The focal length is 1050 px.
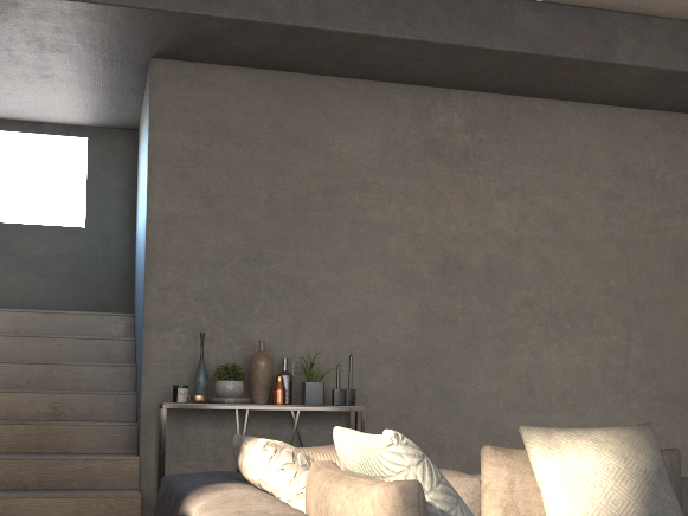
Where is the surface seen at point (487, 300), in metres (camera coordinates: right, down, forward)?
(0.87, 0.26, 6.34)

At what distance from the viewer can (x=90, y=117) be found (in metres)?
7.37

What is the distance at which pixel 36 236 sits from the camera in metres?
7.42

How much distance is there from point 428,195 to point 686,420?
2.21 metres

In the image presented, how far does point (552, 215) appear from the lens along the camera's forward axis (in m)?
6.51

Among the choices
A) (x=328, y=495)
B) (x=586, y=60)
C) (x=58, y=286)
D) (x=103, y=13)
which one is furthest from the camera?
(x=58, y=286)

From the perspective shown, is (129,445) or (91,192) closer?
(129,445)

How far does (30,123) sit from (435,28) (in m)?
3.25

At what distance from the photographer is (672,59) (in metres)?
5.99

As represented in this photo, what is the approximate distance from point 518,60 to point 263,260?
1817mm

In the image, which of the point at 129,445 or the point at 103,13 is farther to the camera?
the point at 129,445

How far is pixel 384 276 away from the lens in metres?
6.21

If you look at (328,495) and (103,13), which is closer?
(328,495)

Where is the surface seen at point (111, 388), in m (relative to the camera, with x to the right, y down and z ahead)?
(-1.45, 0.82, 6.56)

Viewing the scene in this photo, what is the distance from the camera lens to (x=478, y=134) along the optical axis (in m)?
6.47

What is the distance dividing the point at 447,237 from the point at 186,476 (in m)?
3.28

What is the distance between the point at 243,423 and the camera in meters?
5.91

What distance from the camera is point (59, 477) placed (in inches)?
221

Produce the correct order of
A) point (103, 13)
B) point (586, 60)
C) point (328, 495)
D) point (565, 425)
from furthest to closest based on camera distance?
point (565, 425)
point (586, 60)
point (103, 13)
point (328, 495)

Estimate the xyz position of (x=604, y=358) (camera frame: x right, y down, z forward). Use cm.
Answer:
(163, 63, 647)

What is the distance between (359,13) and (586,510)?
3112mm

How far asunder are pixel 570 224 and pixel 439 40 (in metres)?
1.56

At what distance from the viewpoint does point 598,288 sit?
6.52m
